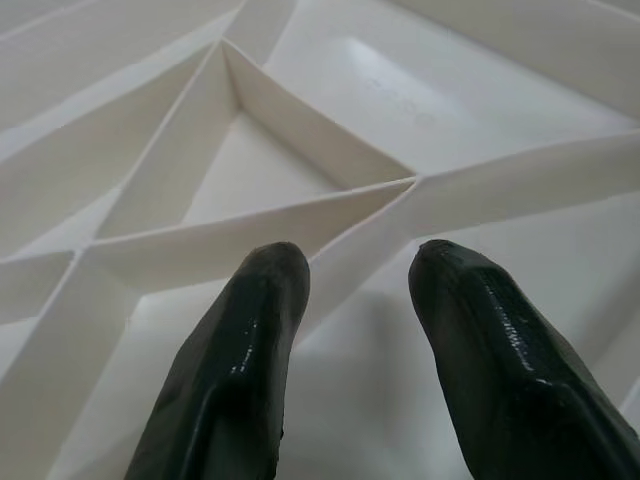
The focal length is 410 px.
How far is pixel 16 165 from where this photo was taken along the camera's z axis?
0.141 m

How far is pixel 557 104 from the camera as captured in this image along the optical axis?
0.155 m

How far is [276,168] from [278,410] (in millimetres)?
105

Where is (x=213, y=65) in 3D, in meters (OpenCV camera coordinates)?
(-0.046, -0.072, 0.168)

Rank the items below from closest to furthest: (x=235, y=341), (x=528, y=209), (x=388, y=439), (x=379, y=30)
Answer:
(x=235, y=341)
(x=388, y=439)
(x=528, y=209)
(x=379, y=30)

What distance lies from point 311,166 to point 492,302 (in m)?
0.101

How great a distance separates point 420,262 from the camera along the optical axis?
8.8cm

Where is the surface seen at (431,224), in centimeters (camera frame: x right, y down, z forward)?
(3.5, -0.5, 13.1)

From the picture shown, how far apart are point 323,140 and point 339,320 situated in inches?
2.60

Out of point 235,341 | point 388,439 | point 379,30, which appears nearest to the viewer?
point 235,341

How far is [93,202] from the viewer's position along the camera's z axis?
15.4 cm

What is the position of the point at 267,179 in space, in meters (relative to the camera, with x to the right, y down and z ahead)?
(-0.021, -0.022, 0.152)

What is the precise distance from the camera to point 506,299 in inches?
2.59

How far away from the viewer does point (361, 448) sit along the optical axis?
0.099 meters

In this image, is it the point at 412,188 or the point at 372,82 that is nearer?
the point at 412,188

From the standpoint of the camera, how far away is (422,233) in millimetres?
129

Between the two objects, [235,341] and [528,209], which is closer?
[235,341]

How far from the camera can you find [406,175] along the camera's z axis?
13.2 centimetres

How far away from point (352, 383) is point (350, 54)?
5.84 inches

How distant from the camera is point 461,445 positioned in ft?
0.228

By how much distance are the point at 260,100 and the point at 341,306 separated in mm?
92

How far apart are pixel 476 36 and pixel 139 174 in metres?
0.157

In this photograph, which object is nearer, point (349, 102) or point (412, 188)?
point (412, 188)
